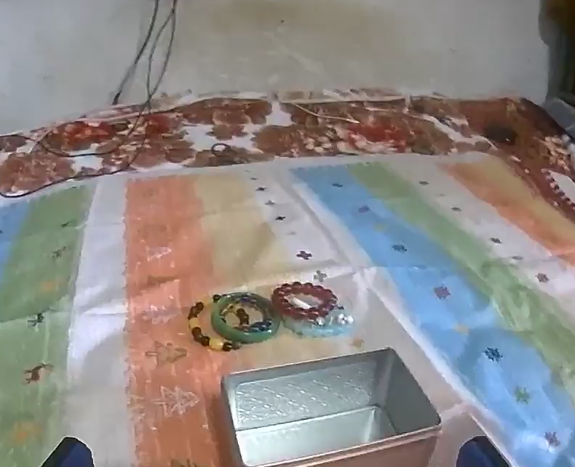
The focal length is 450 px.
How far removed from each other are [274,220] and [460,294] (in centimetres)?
29.5

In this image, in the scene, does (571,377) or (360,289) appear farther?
(360,289)

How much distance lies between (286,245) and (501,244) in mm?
350

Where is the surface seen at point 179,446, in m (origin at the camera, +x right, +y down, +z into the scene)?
(-0.087, 0.167, 0.318)

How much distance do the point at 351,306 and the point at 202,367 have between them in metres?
0.184

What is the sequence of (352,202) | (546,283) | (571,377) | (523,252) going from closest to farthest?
(571,377) → (546,283) → (523,252) → (352,202)

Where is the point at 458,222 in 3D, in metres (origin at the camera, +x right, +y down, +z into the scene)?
(0.287, -0.027, 0.720)

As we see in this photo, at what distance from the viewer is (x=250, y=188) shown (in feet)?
2.583

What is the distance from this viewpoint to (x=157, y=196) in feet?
2.447

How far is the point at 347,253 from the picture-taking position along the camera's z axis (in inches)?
23.47

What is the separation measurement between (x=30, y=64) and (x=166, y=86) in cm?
37.0

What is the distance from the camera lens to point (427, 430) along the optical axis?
0.873 feet

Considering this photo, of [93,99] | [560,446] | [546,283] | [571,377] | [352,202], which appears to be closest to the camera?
[560,446]

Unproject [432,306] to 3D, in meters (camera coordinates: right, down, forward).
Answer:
(0.172, 0.082, 0.503)

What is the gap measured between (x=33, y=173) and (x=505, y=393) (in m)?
0.942

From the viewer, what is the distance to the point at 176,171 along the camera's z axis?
860 millimetres

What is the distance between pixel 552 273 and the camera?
59.3cm

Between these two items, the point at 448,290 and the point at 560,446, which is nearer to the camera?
the point at 560,446

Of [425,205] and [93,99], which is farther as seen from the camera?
[93,99]

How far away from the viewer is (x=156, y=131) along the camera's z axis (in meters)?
1.022

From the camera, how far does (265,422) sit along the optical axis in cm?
33.8

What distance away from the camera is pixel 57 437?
1.018 ft

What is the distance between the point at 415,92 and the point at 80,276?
107.8 cm
